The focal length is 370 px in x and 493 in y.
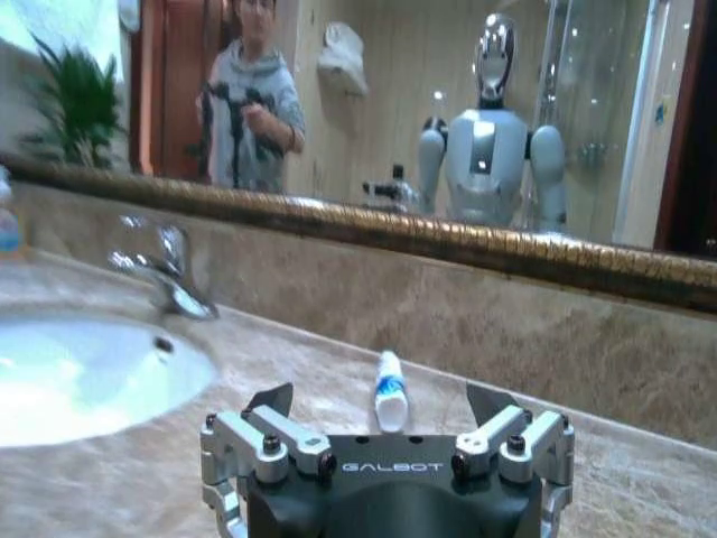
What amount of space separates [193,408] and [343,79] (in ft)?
6.968

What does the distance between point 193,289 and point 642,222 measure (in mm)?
1672

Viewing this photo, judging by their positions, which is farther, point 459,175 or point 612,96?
point 612,96

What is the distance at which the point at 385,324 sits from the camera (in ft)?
1.972

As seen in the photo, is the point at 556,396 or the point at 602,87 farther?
the point at 602,87

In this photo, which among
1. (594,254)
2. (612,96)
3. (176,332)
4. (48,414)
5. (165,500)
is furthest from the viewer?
(612,96)

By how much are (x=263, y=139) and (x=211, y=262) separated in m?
0.826

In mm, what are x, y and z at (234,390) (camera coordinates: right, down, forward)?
(-150, 103, 438)

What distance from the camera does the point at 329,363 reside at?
0.550 meters

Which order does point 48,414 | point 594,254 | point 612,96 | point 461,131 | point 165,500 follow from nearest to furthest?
point 165,500 < point 48,414 < point 594,254 < point 461,131 < point 612,96

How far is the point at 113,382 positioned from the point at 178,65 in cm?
191.0

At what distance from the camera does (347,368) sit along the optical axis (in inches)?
21.30

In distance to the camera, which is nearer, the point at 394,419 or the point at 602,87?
the point at 394,419

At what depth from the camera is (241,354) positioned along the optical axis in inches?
21.17

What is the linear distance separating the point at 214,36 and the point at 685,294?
6.794ft

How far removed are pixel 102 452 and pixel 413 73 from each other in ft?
8.582

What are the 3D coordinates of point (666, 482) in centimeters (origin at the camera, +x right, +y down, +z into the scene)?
(32.2, 16.3, 38.2)

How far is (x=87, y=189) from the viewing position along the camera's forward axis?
85.9cm

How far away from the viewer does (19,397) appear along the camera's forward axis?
38.7 centimetres

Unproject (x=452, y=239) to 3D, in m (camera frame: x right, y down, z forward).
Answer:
(0.137, -0.041, 0.547)

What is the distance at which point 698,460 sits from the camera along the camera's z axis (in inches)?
17.05

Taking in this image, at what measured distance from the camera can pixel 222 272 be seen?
715 millimetres

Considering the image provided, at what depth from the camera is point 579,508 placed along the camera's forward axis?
12.82 inches
